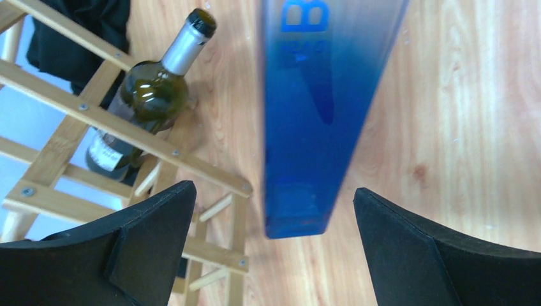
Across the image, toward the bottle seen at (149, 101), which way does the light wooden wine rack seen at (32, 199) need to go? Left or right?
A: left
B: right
B
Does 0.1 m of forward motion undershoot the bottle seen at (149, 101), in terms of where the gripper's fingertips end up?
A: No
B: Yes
B
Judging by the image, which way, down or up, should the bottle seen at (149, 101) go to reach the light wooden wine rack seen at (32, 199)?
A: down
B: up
A
